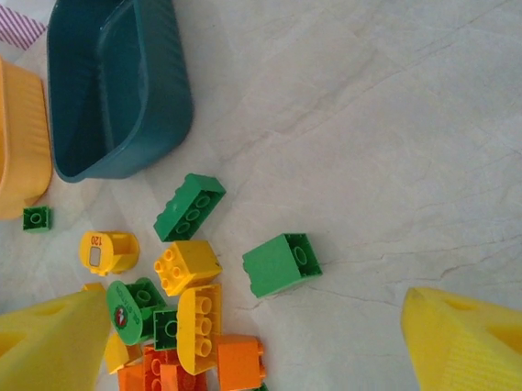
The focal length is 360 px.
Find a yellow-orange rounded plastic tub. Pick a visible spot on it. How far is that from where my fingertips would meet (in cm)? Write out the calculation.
Where the fingertips would meet: at (253, 307), depth ≈ 9.3 cm
Yellow-orange rounded plastic tub: at (5, 131), depth ≈ 46.6 cm
Forward = object depth - fingertip depth = 46.6 - 9.3 = 37.3 cm
Right of the fingertips ≈ -31.9 cm
Down from the fingertips ≈ -8.8 cm
Total distance = √(forward² + right² + down²) = √(37.3² + (-31.9)² + (-8.8)²) = 49.9 cm
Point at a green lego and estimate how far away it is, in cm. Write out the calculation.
Location: (37, 218)
Opposite edges: (37, 206), (37, 232)
Apparent size = 232 - 206 = 26 px
Physical size ≈ 3.6 cm
Depth = focal length · physical size / apparent size = 360 · 3.6 / 26 = 49.8 cm
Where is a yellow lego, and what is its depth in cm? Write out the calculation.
Location: (188, 264)
Opposite edges: (159, 276), (213, 252)
Apparent size = √((213 - 159)² + (276 - 252)²) = 59 px
Physical size ≈ 4.8 cm
Depth = focal length · physical size / apparent size = 360 · 4.8 / 59 = 29.3 cm
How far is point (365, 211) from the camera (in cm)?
23.9
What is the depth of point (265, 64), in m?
0.306
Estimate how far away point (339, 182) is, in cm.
25.2
